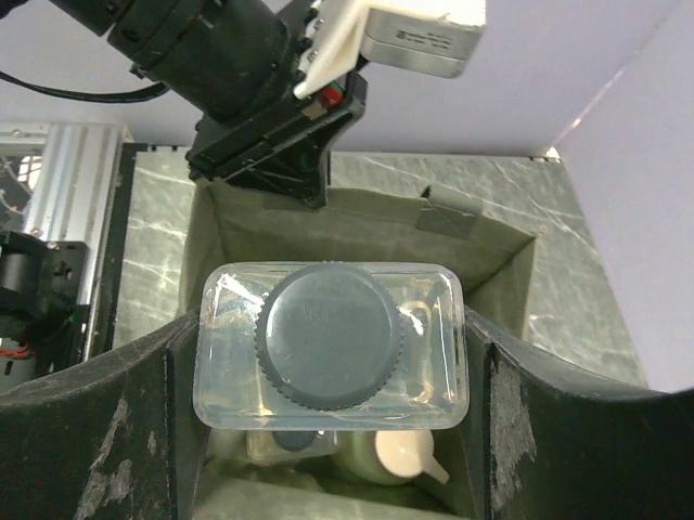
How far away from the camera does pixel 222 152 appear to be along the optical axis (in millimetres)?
204

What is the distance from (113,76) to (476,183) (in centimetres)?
54.8

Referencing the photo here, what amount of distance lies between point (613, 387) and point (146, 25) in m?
0.19

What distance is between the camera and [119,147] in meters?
0.61

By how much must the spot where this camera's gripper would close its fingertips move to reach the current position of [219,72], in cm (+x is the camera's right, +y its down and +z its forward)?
(-5.5, -9.6, 3.1)

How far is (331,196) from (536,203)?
51.7cm

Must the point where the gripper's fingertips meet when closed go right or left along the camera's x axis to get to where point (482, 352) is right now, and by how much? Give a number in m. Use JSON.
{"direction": "right", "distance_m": 0.035}

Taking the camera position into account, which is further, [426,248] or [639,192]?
[639,192]

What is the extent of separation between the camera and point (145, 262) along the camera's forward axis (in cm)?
54.5

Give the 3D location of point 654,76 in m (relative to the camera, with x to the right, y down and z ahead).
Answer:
(0.412, -0.249, 0.581)

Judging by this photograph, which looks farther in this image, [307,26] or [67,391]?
[307,26]

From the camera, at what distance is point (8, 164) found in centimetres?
58.2

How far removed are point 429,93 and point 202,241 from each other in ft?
1.53

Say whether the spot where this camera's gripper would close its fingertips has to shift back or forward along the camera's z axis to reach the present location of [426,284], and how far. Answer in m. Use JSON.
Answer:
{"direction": "back", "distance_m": 0.032}

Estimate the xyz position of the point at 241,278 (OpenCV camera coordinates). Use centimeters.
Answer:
(-3.1, 0.6, 11.7)

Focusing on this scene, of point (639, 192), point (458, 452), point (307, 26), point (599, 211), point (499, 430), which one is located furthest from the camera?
point (599, 211)

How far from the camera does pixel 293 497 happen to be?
27.4 centimetres

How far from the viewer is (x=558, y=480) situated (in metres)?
0.07

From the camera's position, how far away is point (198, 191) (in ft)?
0.89

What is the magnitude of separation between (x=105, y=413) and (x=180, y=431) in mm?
34

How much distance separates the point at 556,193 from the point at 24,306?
740mm

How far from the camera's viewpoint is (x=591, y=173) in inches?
27.56

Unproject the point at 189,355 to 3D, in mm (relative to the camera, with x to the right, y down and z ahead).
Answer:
(-41, 24, 104)

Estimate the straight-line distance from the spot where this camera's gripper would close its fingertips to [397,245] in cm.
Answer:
19.2

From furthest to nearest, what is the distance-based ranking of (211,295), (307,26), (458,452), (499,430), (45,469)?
(458,452) → (307,26) → (211,295) → (499,430) → (45,469)

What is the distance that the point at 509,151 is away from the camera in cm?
77.5

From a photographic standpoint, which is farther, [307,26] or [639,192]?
[639,192]
